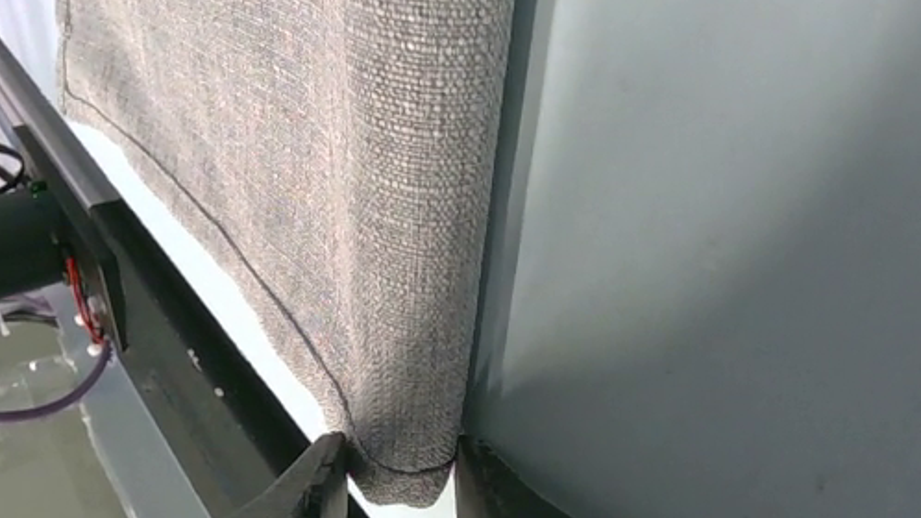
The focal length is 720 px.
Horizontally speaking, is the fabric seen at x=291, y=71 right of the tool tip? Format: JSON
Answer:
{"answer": false}
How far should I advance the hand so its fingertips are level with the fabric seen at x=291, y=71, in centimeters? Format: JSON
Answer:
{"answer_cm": 6.0}
